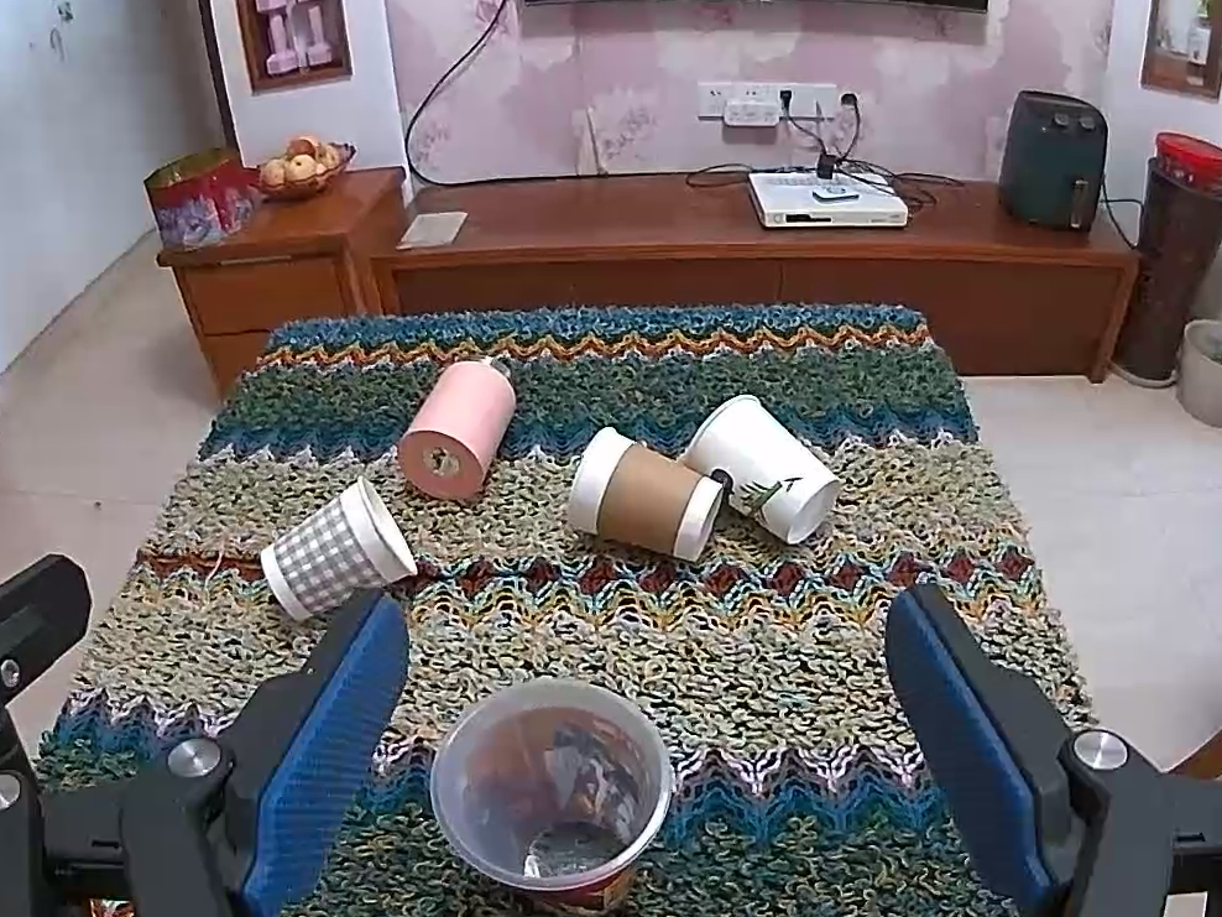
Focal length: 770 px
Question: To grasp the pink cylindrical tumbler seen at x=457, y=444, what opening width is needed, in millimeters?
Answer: 62 mm

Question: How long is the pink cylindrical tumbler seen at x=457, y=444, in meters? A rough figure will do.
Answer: 0.11 m

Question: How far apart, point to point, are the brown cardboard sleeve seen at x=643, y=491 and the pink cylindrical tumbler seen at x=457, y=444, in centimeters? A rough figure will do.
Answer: 14 cm

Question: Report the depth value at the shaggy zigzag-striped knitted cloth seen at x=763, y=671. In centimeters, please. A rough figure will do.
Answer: 41 cm

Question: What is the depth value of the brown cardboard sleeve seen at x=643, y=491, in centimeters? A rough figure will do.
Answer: 46 cm

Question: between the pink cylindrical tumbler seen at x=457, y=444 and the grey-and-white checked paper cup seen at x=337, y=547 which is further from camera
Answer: the pink cylindrical tumbler

